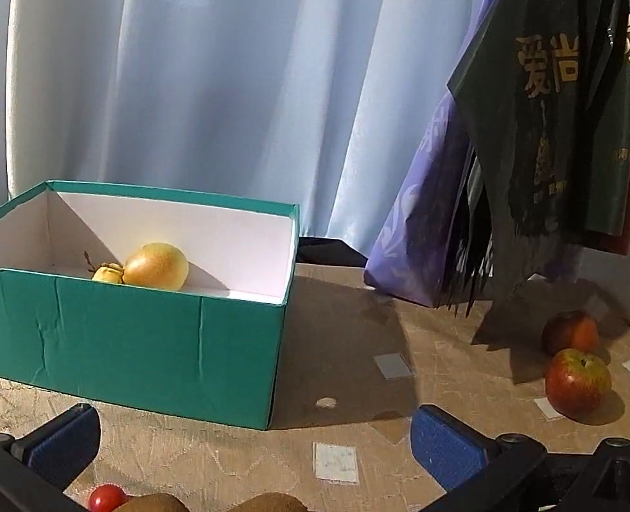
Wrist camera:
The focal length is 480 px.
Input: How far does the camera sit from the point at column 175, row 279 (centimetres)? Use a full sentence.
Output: The distance from the camera to the point at column 175, row 279 comes out to 46.8 centimeters.
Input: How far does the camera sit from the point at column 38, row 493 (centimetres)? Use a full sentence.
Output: The distance from the camera to the point at column 38, row 493 comes out to 5.9 centimeters.
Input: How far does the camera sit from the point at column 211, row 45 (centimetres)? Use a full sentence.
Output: The distance from the camera to the point at column 211, row 45 comes out to 57.6 centimeters.
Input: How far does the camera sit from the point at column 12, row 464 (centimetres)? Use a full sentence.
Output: The distance from the camera to the point at column 12, row 464 comes out to 6.7 centimeters.
